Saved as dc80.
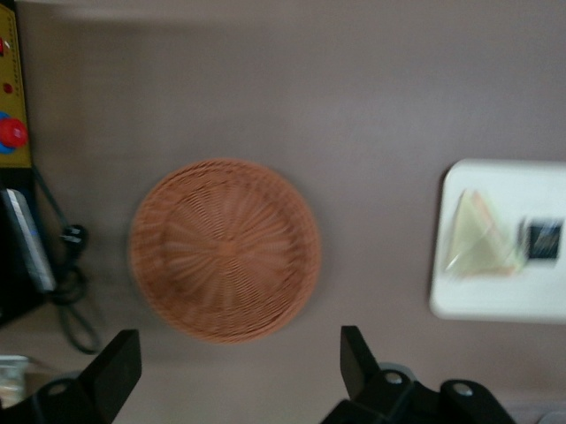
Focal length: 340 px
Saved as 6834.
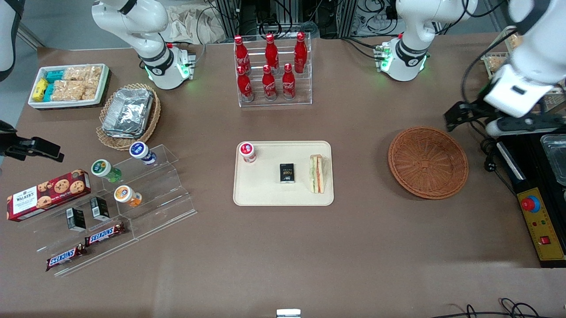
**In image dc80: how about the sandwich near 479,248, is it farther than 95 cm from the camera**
No

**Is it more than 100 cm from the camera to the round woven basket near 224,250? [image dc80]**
No

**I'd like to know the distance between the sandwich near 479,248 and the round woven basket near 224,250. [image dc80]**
43.7 cm or so.

